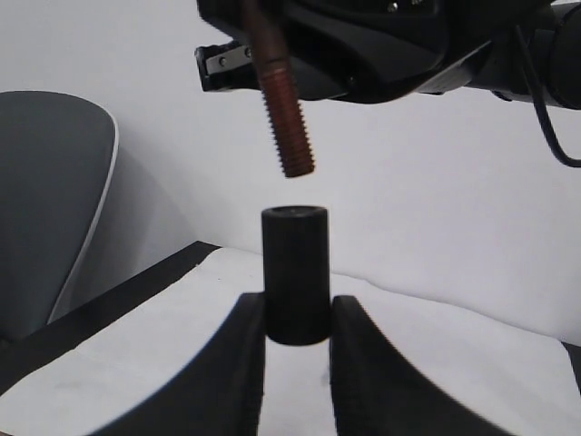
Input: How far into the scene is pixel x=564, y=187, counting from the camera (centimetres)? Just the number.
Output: 61.8
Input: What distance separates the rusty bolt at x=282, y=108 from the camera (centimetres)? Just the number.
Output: 11.2
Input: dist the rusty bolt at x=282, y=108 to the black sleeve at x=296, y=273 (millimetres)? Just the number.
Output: 42
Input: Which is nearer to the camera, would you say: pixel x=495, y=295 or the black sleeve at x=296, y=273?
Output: black sleeve at x=296, y=273
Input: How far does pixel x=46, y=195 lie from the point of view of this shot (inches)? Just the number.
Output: 30.2
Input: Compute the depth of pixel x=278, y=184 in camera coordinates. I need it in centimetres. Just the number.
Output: 77.5
